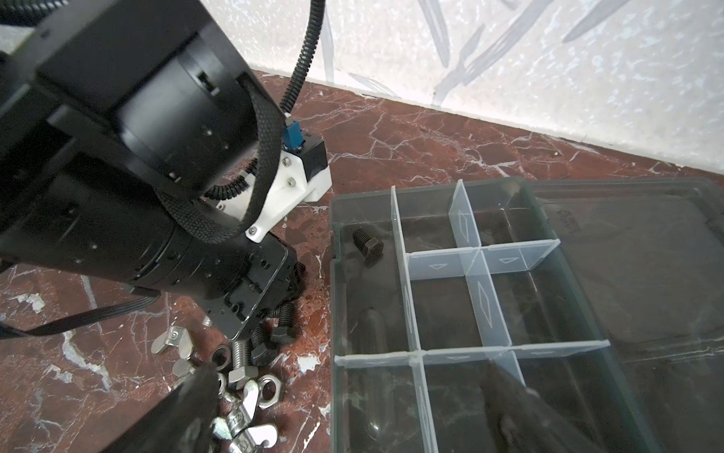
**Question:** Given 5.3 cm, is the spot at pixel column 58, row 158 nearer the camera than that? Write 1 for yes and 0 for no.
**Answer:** 0

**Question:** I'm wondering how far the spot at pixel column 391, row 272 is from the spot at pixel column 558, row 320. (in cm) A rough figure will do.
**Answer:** ~15 cm

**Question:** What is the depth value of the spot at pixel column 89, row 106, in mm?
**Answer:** That's 80 mm.

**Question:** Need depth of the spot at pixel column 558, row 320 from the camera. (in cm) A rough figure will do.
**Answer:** Around 24 cm.

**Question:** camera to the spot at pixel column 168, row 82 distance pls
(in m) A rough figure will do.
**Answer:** Somewhere near 0.09 m.

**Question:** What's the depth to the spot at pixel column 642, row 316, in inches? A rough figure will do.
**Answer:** It's roughly 10 in from the lens.

